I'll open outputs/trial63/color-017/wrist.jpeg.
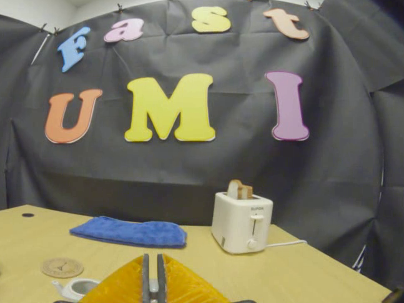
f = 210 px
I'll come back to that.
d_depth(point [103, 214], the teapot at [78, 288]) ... 63 centimeters
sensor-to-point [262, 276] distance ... 36 centimeters
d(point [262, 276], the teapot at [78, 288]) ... 37 centimeters
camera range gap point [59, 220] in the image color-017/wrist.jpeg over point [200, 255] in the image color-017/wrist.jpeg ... 14 centimeters
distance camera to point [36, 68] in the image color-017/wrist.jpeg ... 94 centimeters
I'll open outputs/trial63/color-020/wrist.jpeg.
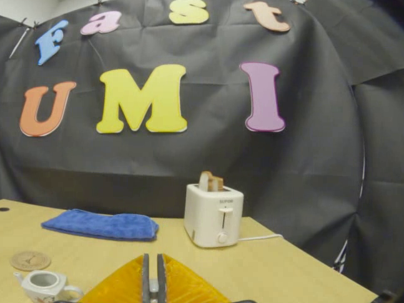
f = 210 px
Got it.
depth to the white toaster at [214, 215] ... 50 centimeters
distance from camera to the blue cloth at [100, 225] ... 53 centimeters
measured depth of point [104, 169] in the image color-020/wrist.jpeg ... 76 centimeters
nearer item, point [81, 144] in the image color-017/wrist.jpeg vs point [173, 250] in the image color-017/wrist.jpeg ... Point [173, 250] in the image color-017/wrist.jpeg
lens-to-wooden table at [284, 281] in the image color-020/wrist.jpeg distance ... 31 centimeters
